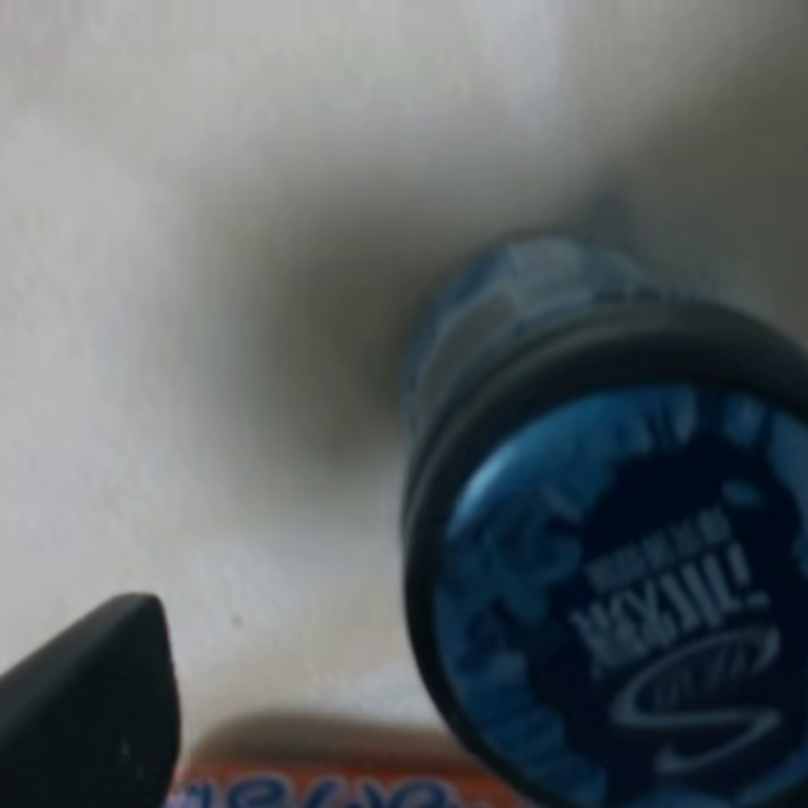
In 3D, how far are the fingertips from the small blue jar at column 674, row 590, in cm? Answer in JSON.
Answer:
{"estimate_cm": 4.1}
